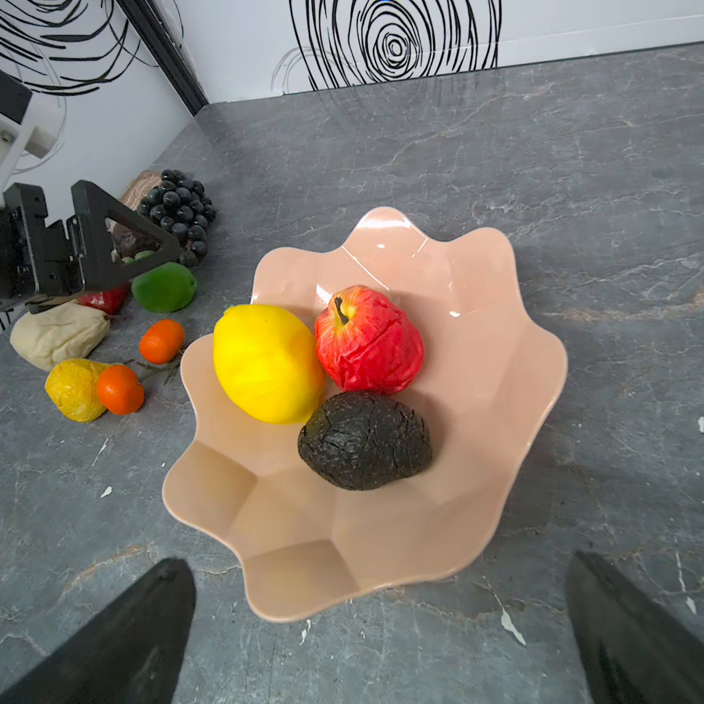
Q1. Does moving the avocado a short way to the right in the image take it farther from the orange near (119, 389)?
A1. yes

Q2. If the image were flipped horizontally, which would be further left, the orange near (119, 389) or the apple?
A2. the apple

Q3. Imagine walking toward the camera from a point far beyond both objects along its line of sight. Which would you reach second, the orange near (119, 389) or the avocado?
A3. the avocado

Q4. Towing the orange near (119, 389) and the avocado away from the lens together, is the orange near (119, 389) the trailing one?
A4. no

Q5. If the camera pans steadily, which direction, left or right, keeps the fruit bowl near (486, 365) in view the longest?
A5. right

